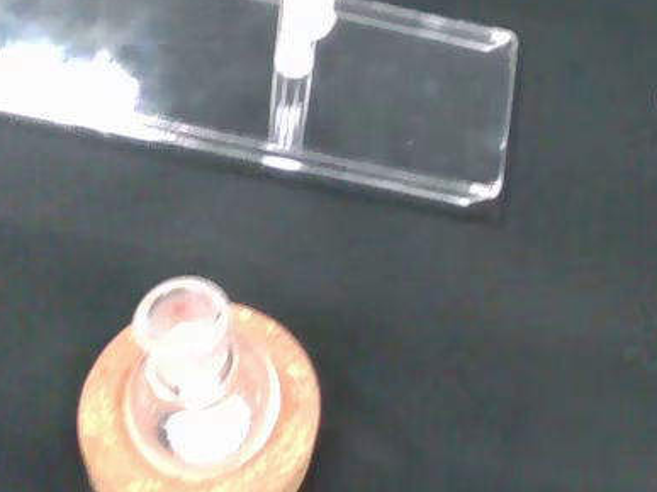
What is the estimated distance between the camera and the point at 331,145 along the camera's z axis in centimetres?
44.9

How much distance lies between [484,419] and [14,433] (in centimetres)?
16.9

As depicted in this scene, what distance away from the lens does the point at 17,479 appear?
36.5 centimetres

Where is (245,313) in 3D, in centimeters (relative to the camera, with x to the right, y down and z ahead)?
(-2.9, 2.4, 37.2)

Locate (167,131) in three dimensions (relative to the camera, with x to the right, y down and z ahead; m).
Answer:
(-0.068, -0.048, 0.444)

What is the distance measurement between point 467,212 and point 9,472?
0.205 m

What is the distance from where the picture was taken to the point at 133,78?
0.455 m

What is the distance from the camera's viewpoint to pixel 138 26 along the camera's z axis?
1.543 feet

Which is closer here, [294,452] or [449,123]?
[294,452]

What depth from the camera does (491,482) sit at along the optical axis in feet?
1.249

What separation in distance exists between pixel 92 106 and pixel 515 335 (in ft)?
0.659

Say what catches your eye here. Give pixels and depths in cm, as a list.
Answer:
- base plate (403, 107): 46.4 cm

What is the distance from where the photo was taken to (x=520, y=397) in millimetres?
399

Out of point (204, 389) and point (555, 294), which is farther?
point (555, 294)

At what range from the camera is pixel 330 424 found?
385 millimetres

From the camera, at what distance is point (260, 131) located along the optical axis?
44.9 centimetres

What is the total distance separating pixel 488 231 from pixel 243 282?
106mm

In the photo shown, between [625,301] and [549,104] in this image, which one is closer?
[625,301]
